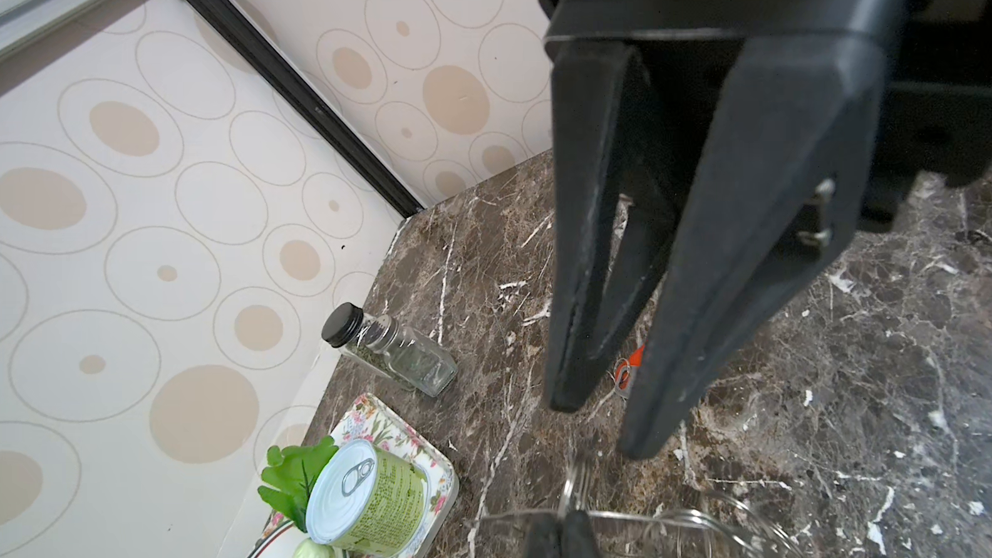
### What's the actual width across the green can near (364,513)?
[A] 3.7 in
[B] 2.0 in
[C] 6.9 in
[A] 3.7 in

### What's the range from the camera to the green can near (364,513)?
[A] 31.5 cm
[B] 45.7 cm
[A] 31.5 cm

